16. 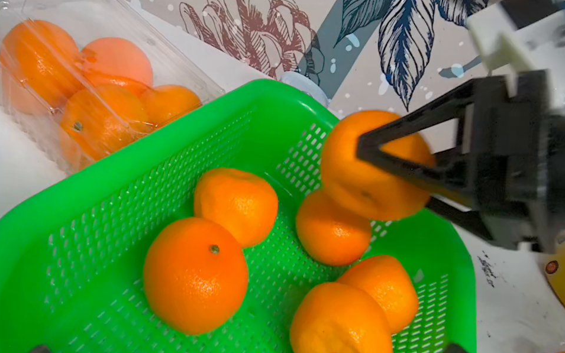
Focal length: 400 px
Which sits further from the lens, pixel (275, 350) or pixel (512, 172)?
Pixel (275, 350)

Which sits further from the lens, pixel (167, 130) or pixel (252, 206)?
Pixel (252, 206)

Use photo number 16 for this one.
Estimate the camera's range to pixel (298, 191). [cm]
46.5cm

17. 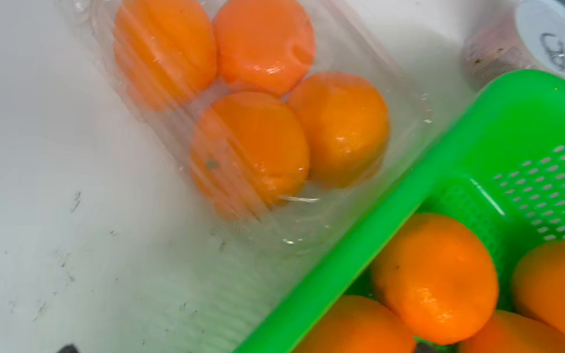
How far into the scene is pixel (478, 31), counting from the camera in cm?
41.8cm

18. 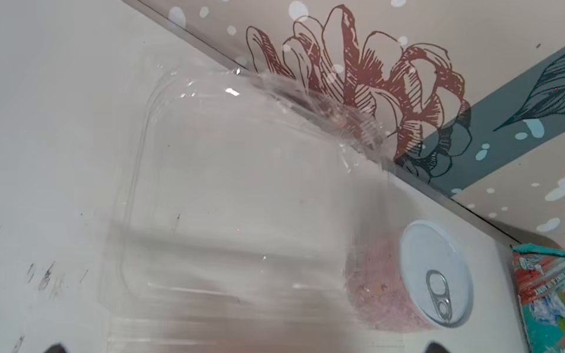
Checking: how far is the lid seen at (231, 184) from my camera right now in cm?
32.4cm

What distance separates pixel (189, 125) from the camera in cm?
32.2cm

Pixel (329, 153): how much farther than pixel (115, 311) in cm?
14.8cm

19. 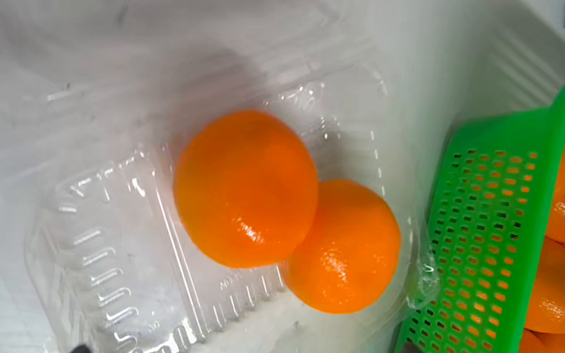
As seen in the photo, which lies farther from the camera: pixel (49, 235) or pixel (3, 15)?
Pixel (49, 235)

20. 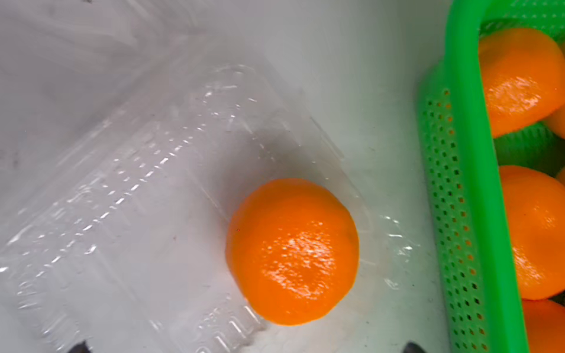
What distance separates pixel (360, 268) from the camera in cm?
28.0cm

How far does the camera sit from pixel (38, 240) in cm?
23.4cm

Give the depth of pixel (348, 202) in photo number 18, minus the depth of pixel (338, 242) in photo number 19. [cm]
16.5cm

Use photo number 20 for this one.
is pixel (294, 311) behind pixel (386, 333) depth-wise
No

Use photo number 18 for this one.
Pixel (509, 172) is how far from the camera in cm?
46.3cm

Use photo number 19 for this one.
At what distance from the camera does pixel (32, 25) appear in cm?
17.4cm

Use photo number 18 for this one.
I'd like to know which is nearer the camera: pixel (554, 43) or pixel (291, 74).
Pixel (554, 43)

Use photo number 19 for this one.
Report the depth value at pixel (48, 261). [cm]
19.5cm

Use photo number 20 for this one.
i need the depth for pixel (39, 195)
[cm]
23.6cm

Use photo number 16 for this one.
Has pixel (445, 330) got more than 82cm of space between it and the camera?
No

